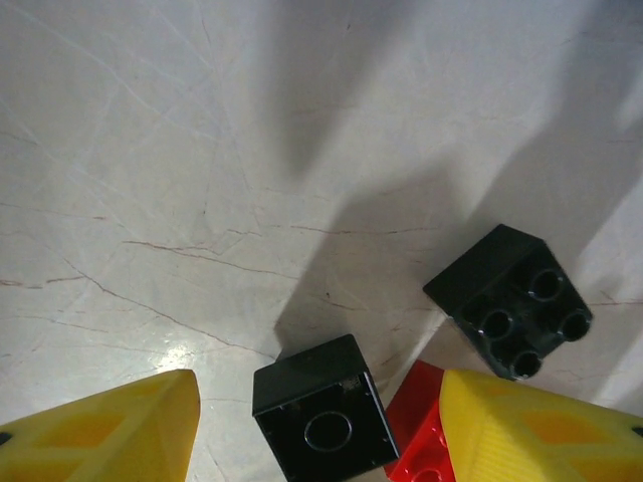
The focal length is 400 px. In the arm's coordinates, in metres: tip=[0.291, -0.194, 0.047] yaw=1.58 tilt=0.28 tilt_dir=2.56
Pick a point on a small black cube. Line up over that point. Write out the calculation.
Small black cube: at (319, 423)
Going straight down, the gripper lands at: (312, 367)
Offset right in the picture ~ 0.002 m
Offset up in the picture ~ -0.015 m
Picture right, in the arm's axes = (cos(yaw), sin(yaw)) = (cos(1.58), sin(1.58)) = (-0.009, 1.000)
Picture up, in the arm's axes = (-sin(yaw), cos(yaw)) = (-1.000, -0.009)
Move = offset right * picture right + offset up * picture up = 0.002 * (-0.009, 1.000) + (-0.015) * (-1.000, -0.009) = (0.015, 0.002) m
Goal = tip + move = (0.291, -0.194) + (0.015, 0.002) = (0.306, -0.192) m
Length of the move = sqrt(0.015**2 + 0.002**2) = 0.015 m
Lined up before the move (within 0.02 m)? 0.015 < 0.02, so yes
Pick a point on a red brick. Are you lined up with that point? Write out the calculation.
Red brick: at (414, 442)
Going straight down, the gripper lands at: (312, 367)
Offset right in the picture ~ 0.030 m
Offset up in the picture ~ -0.027 m
Picture right, in the arm's axes = (cos(yaw), sin(yaw)) = (cos(1.58), sin(1.58)) = (-0.009, 1.000)
Picture up, in the arm's axes = (-sin(yaw), cos(yaw)) = (-1.000, -0.009)
Move = offset right * picture right + offset up * picture up = 0.030 * (-0.009, 1.000) + (-0.027) * (-1.000, -0.009) = (0.027, 0.030) m
Goal = tip + move = (0.291, -0.194) + (0.027, 0.030) = (0.318, -0.164) m
Length of the move = sqrt(0.027**2 + 0.030**2) = 0.040 m
Lined up (within 0.02 m)? 0.040 >= 0.02, so no
